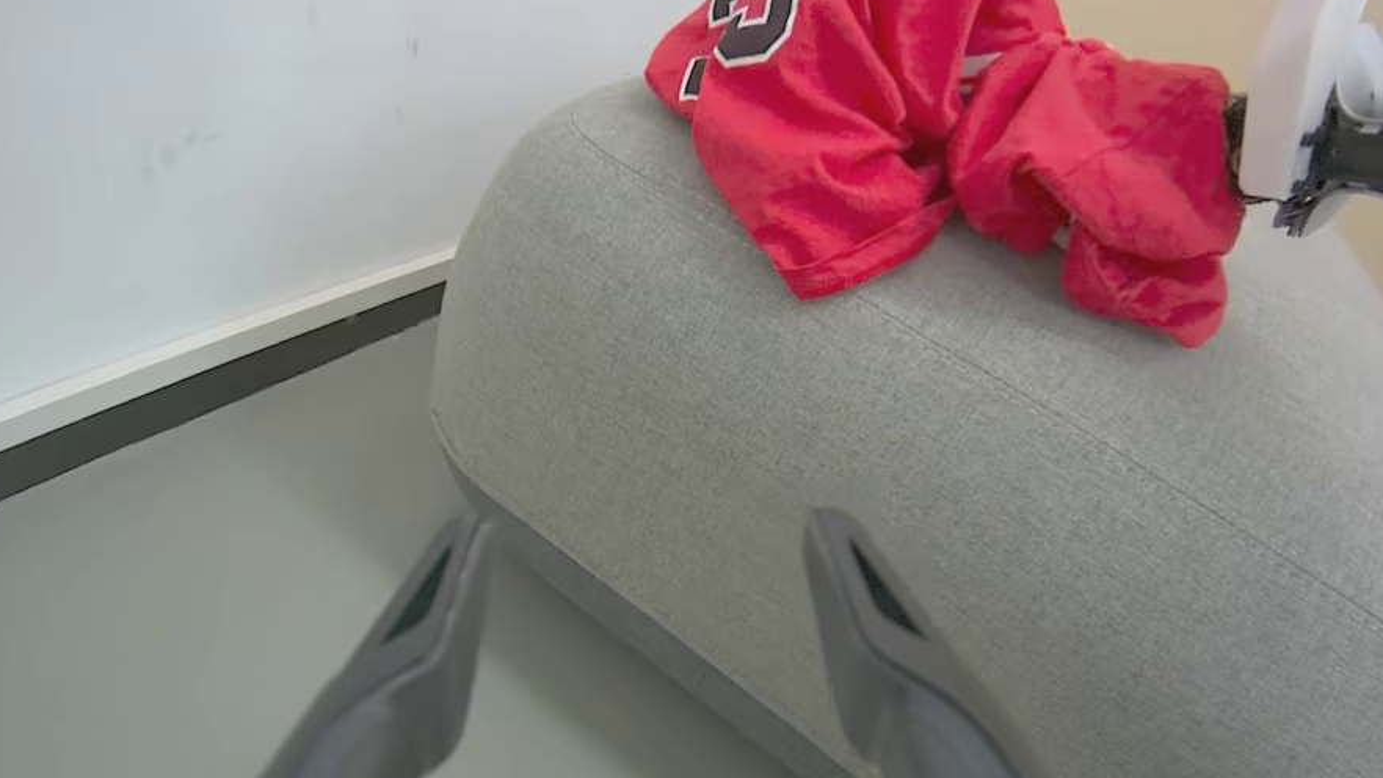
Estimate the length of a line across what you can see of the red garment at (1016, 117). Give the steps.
Actual span ≈ 25.3 cm
Opposite edges: (646, 71), (1225, 143)
Span in the image = sqrt((1225 - 646)^2 + (143 - 71)^2) = 583 px
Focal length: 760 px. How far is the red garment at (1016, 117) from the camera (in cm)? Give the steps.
Depth = focal length * actual span / span in the image = 760 * 25.3 / 583 = 33.0 cm
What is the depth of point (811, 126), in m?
0.33
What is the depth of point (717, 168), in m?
0.34
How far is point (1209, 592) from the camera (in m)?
0.29
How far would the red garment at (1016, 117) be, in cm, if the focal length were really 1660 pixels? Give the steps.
Depth = focal length * actual span / span in the image = 1660 * 25.3 / 583 = 72.0 cm
